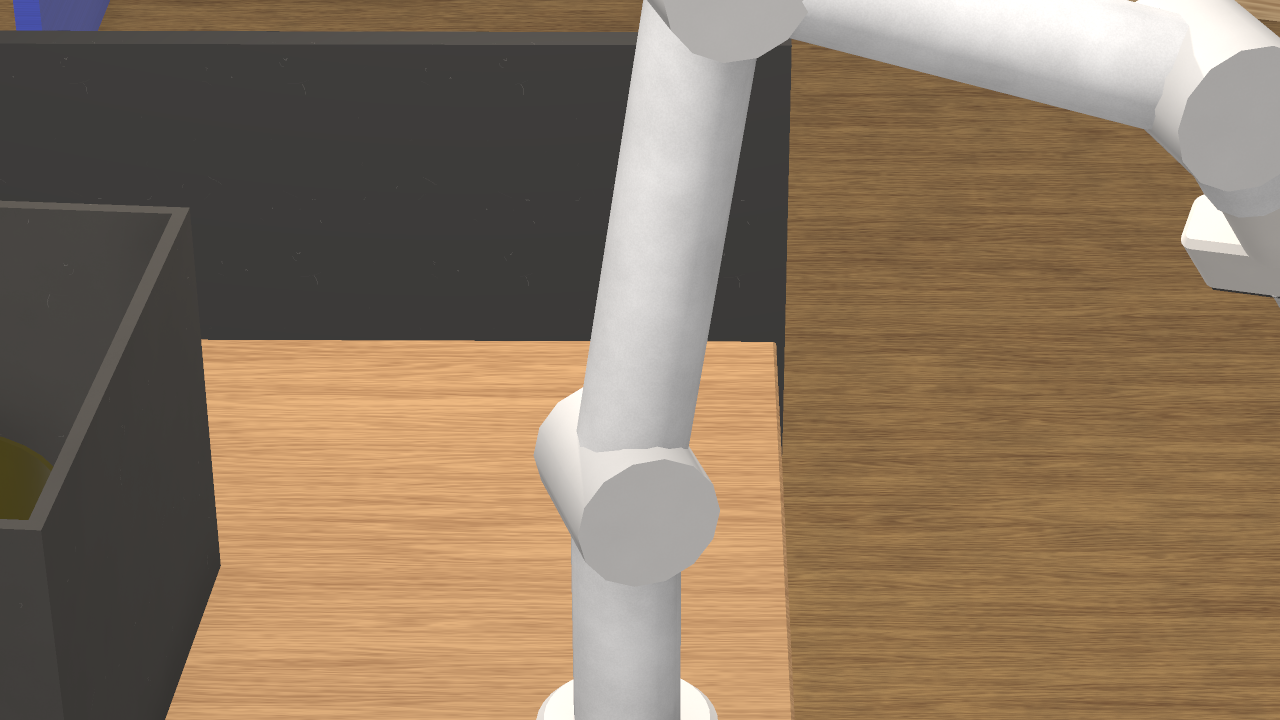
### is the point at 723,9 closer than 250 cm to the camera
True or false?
True

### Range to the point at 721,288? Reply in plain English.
From the viewpoint of this photo, the point at 721,288 is 201 cm away.

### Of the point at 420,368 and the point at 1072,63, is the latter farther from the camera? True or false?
False

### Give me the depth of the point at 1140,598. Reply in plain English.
The image puts the point at 1140,598 at a depth of 322 cm.

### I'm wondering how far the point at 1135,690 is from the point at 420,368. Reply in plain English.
The point at 420,368 and the point at 1135,690 are 142 cm apart.

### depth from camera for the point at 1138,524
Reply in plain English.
The point at 1138,524 is at a depth of 335 cm.

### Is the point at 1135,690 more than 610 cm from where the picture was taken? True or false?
False

